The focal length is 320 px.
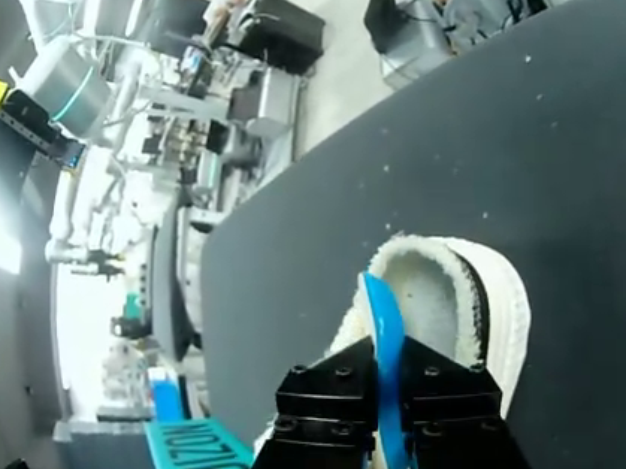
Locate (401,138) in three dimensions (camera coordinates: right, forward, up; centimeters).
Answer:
(6.2, 21.6, 7.1)

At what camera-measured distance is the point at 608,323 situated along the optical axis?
0.295 ft

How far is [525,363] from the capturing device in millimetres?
123

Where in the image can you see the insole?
[378,317]

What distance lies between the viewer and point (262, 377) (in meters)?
0.366

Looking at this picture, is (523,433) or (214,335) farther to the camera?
(214,335)

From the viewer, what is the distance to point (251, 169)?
2.331m

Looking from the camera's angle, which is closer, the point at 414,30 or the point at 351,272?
the point at 351,272

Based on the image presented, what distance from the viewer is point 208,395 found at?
593 millimetres

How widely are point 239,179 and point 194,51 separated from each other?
1106mm

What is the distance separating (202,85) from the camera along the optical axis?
6.802ft

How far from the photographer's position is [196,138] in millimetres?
3546

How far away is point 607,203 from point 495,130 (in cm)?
7.9

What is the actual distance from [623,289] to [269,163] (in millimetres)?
2078

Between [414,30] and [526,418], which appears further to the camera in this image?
[414,30]

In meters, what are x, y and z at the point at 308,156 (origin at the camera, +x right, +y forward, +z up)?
(-0.006, 0.328, 0.082)

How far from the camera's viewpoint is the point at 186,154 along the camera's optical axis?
11.737ft

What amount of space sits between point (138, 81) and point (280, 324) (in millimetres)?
1825
